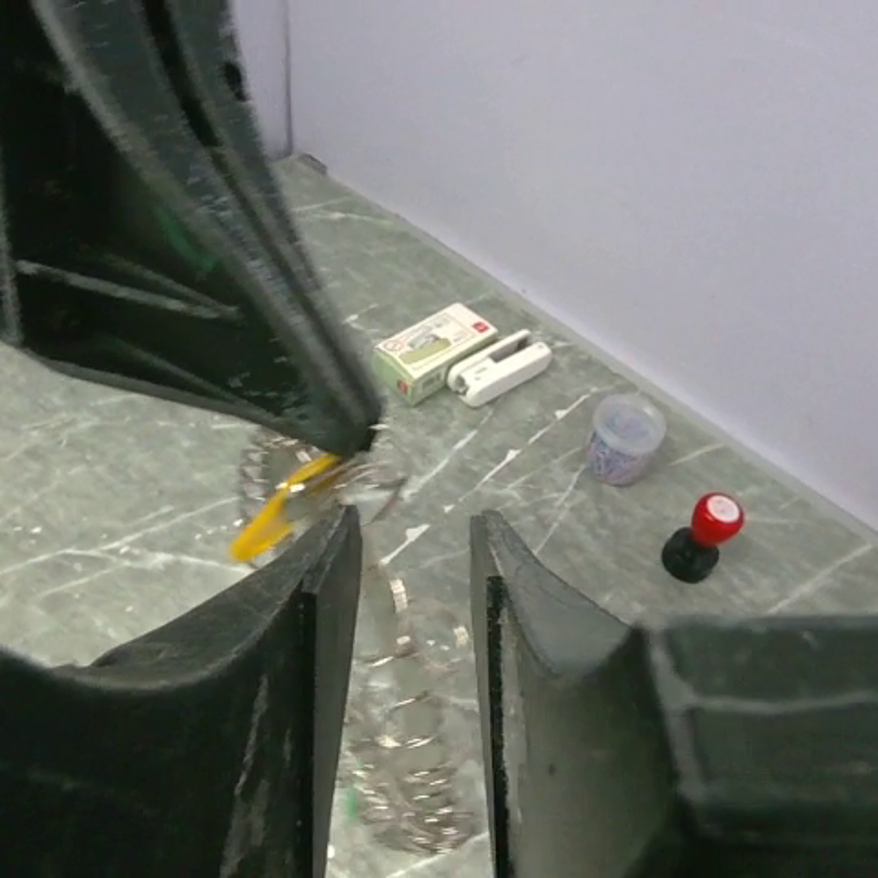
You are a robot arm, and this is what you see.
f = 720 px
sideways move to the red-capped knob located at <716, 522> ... right: 20.0 centimeters
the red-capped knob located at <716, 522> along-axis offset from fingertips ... 20.0 centimeters
